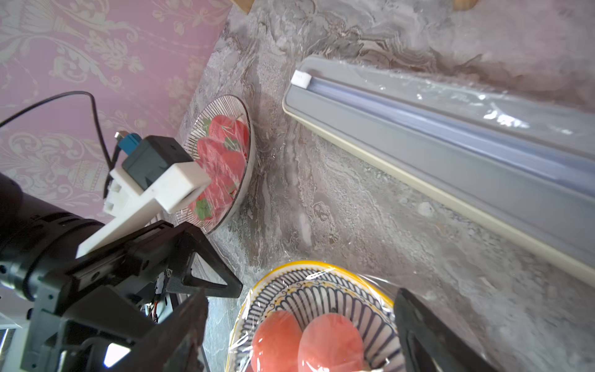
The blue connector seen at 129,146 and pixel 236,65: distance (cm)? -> Close to 30.8 cm.
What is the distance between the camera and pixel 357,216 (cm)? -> The camera is 19.2 cm from pixel 357,216.
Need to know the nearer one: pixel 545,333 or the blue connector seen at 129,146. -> That would be pixel 545,333.
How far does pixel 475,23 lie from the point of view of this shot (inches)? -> That's 6.4 in.
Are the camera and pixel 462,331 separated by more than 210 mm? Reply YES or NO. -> NO
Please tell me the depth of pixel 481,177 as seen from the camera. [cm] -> It's about 9.6 cm away.
